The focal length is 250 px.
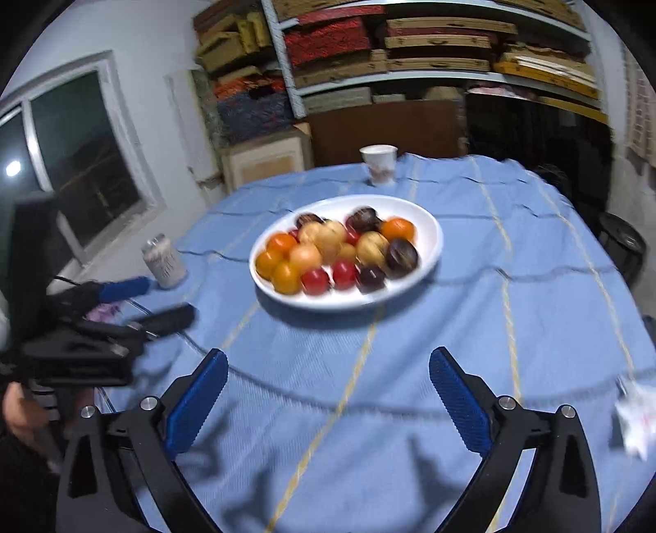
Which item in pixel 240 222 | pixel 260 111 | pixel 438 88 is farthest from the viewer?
pixel 260 111

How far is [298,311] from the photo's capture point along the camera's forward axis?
29.2 cm

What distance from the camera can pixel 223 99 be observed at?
1309 mm

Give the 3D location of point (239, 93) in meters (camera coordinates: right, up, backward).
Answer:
(-0.605, 1.242, -1.267)

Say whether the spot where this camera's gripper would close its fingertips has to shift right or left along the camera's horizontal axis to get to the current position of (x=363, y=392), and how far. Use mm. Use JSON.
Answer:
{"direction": "right", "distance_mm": 28}

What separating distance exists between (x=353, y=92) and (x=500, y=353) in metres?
1.43

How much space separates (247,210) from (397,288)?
475mm

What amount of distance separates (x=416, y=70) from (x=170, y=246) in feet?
4.37

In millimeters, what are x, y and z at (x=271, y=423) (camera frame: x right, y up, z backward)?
(-52, -127, -194)

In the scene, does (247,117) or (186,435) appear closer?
(186,435)

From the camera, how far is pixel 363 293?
280mm

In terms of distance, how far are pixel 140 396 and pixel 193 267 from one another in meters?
0.27

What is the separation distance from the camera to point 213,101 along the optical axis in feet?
4.28

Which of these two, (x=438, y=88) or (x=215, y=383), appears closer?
(x=215, y=383)

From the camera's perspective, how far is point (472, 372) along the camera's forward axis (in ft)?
0.61

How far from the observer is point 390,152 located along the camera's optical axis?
0.47 m

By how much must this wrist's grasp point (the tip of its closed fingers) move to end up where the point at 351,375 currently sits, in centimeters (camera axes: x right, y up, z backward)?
(1.8, -5.1, -8.8)

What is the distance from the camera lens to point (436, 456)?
141mm

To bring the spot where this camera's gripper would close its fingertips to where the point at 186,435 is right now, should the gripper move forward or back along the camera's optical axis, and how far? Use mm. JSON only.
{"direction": "back", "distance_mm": 65}

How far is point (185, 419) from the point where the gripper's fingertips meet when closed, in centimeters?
8.2

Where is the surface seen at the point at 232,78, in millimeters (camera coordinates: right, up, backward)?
(-660, 1360, -1205)

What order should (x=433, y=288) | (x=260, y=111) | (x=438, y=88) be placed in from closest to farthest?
1. (x=433, y=288)
2. (x=438, y=88)
3. (x=260, y=111)

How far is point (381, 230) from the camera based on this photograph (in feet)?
1.03

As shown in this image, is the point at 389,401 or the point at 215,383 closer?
the point at 215,383

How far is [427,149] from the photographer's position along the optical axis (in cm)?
113.1

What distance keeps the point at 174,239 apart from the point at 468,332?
156.5 centimetres

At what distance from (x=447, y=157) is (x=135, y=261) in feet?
5.84
